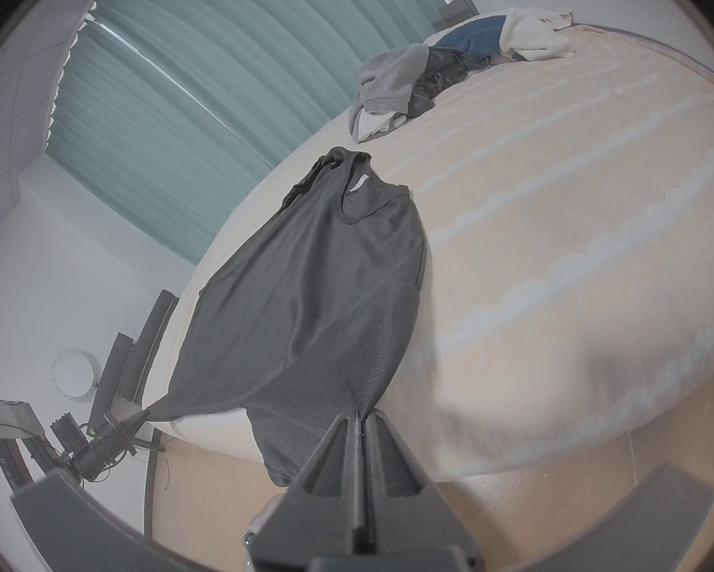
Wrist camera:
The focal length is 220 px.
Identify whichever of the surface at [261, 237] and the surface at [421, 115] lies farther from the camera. the surface at [261, 237]
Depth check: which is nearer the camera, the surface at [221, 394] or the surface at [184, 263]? the surface at [221, 394]
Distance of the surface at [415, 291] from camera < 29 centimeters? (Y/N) Y
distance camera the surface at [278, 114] 124.7 centimeters
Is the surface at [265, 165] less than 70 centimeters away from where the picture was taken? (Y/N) N
